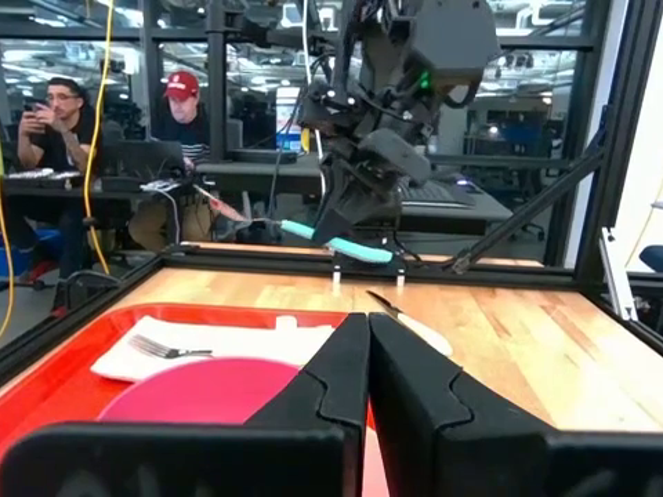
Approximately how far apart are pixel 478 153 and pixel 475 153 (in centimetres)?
2.2

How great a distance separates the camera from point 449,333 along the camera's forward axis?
586 mm

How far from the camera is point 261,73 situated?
3.308 meters

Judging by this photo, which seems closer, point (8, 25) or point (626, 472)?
point (626, 472)

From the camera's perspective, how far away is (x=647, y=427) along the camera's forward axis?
1.383ft

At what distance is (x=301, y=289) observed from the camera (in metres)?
0.717

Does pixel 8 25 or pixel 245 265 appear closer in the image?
pixel 245 265

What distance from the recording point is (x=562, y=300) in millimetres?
735

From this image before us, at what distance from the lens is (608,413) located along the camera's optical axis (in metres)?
0.436

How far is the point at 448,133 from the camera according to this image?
11.747 ft

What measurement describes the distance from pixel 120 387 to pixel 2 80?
425.9 centimetres

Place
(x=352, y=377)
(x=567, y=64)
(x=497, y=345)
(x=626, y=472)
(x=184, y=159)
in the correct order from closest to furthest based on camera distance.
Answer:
(x=626, y=472)
(x=352, y=377)
(x=497, y=345)
(x=184, y=159)
(x=567, y=64)

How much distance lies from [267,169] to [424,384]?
3.888ft

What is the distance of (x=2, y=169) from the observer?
234.3 cm

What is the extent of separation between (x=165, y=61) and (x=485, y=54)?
3.745 m

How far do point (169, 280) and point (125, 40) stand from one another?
354.0 centimetres

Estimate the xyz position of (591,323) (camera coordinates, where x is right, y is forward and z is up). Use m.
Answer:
(0.371, 0.648, -0.108)

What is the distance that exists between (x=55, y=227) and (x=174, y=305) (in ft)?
9.483

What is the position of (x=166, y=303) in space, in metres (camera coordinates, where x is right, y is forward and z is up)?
(-0.216, 0.575, -0.071)

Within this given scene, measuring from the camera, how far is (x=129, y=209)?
270.8cm

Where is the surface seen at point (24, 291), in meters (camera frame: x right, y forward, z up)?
(-2.240, 3.137, -0.317)

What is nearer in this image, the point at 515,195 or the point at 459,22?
the point at 459,22

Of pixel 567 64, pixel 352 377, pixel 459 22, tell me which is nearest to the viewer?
pixel 352 377
